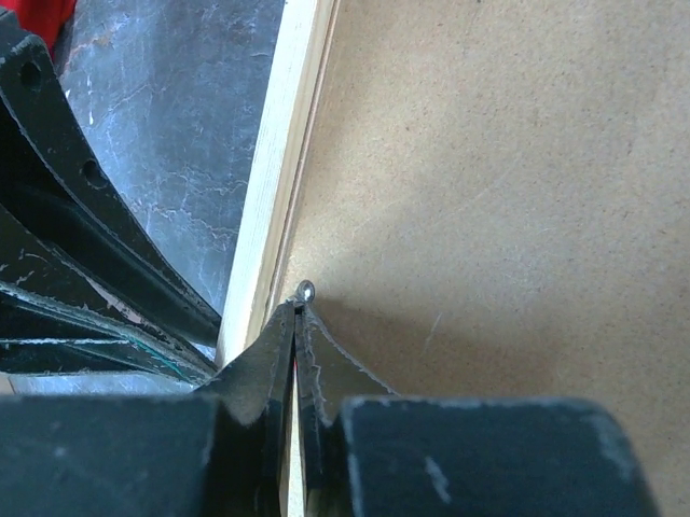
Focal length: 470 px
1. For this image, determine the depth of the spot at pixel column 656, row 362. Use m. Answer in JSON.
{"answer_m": 0.101}
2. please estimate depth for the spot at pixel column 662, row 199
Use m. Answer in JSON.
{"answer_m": 0.097}
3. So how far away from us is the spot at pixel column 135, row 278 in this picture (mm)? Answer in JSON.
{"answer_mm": 154}
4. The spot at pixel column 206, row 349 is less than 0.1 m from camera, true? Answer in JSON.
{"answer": false}
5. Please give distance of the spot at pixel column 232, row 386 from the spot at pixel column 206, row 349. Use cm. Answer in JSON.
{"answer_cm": 11.0}
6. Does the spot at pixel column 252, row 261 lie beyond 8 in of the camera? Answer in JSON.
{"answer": false}
